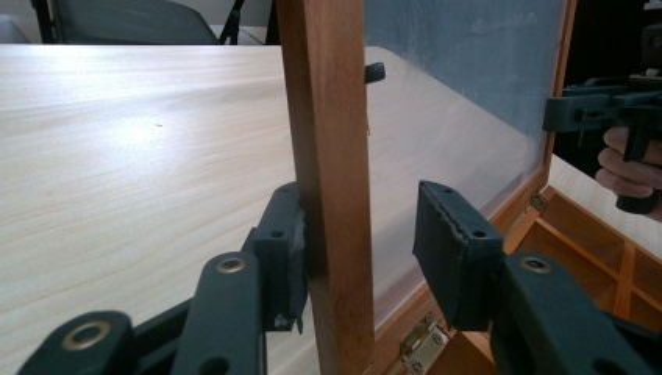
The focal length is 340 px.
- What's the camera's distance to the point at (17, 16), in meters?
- Approximately 1.10 m
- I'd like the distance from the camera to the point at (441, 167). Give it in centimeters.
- Approximately 14 cm
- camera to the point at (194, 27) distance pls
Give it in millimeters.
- Approximately 979 mm
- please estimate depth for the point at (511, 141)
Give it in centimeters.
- Approximately 21 cm
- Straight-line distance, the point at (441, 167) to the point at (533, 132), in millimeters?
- Approximately 136 mm
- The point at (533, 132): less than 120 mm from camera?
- No
